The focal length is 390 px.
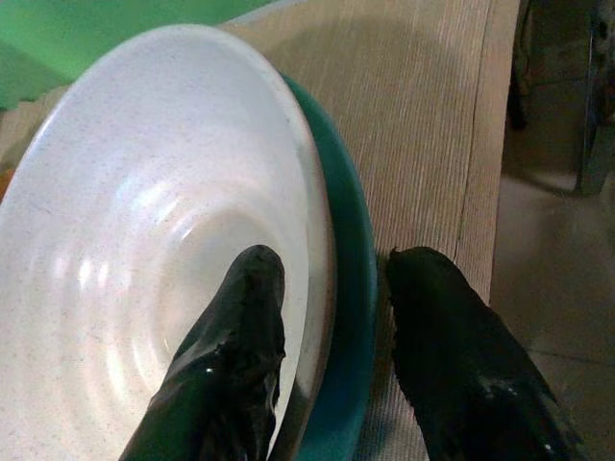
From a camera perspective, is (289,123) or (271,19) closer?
(289,123)

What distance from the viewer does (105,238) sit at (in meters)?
0.171

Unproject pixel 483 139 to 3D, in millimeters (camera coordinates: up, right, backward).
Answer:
(29, 60, -131)

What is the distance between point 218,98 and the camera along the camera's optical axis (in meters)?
0.135

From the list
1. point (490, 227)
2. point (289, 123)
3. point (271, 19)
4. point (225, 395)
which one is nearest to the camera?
point (225, 395)

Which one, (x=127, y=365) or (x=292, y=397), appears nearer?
(x=292, y=397)

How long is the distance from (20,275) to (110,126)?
7.3 cm

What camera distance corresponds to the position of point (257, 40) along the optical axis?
20.5 centimetres

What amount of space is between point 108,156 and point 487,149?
0.146 meters

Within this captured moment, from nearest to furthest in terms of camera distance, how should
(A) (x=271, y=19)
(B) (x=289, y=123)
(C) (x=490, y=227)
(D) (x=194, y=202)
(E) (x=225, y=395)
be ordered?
(E) (x=225, y=395)
(B) (x=289, y=123)
(C) (x=490, y=227)
(D) (x=194, y=202)
(A) (x=271, y=19)

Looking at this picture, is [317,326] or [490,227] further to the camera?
[490,227]

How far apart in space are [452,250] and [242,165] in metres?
0.079

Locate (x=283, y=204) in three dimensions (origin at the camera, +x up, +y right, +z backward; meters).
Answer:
(0.008, -0.008, -0.133)

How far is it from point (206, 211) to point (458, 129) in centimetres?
10.2

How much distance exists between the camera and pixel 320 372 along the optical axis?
0.074 meters

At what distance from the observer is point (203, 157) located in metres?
0.155

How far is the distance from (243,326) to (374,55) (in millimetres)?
136

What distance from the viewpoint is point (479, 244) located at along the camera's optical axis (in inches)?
4.73

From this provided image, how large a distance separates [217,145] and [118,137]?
4.3cm

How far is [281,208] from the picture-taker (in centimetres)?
13.5

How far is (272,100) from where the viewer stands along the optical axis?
10.3cm

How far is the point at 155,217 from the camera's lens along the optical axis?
0.169 meters

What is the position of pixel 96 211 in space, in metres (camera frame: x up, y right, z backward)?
(0.006, -0.092, -0.168)
